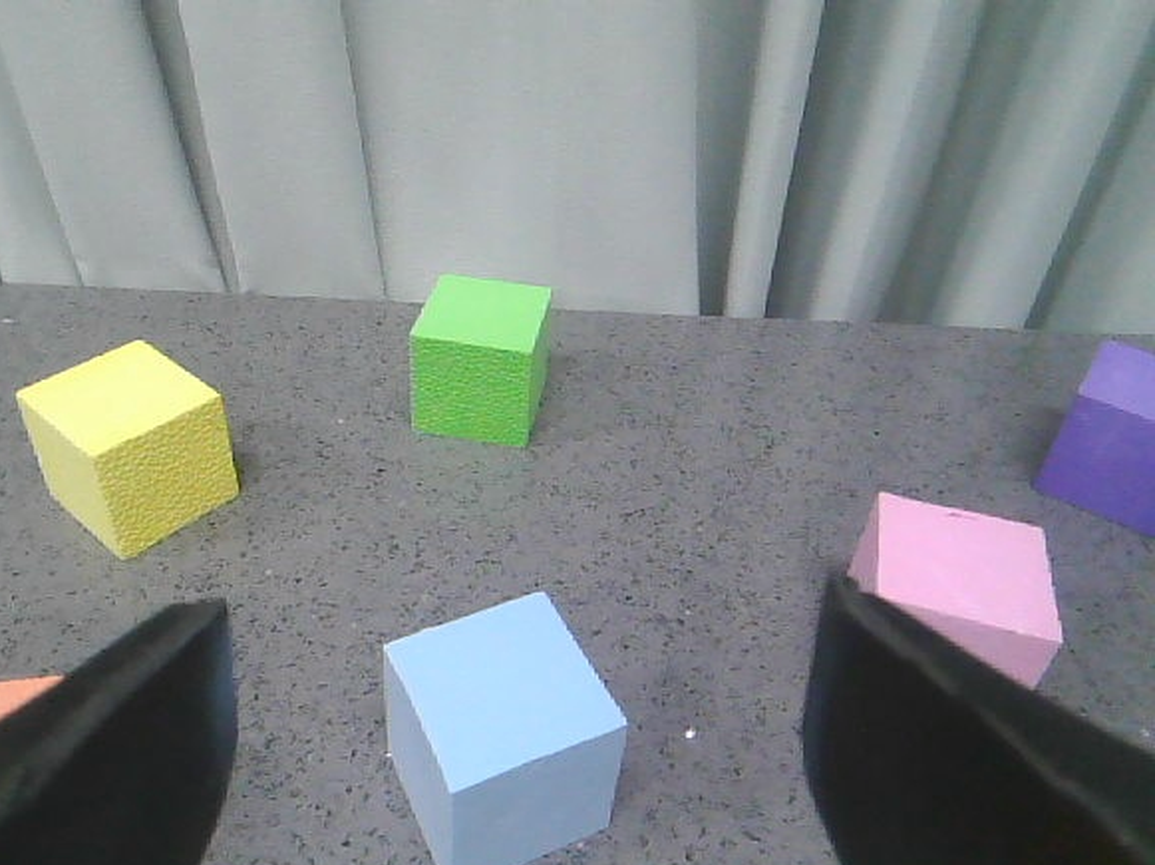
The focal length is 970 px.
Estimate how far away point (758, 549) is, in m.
0.449
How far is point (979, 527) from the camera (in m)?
0.380
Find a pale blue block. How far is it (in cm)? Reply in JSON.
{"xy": [503, 736], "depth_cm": 29.5}
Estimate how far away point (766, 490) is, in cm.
48.2
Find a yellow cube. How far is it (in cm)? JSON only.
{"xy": [128, 444], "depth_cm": 39.7}
